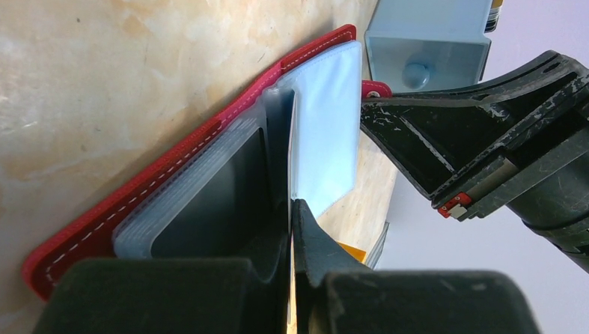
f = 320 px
<question>Estimate the true distance between the thin sheet located at <326, 127> and the surface at <379, 10>. Give it in inches. No need to be exact. Say it as you would aloud.</question>
<answer>Five inches</answer>
<question>Quick one: depth of the thin sheet located at <326, 127> in inches? No need to be exact. Say it as you would aloud.</question>
<answer>Six inches</answer>
<question>Determine the distance from the surface at <419, 25> to the surface at <117, 73>. Give it in inches. No need to be exact. Say it as you would aloud.</question>
<answer>Eight inches</answer>
<question>distance camera the surface at <419, 25>
Give it in inches. No need to be exact. Say it as you would aloud.</question>
<answer>Eight inches</answer>
<question>Distance of the surface at <544, 122> from the lens in inches? No need to be exact. Say it as you would aloud.</question>
<answer>Six inches</answer>
<question>How much extra depth does the surface at <449, 7> have over the surface at <26, 12> in inches? No need to be exact. Say it as you would aloud.</question>
<answer>Six inches</answer>
<question>How far away does the surface at <379, 10> sit from the point where this was shot in inches? No need to be exact. Say it as you would aloud.</question>
<answer>Nine inches</answer>
<question>From the camera's viewpoint, is the surface at <117, 73> closer in than the surface at <325, 28>? (yes/no)</question>
<answer>Yes</answer>
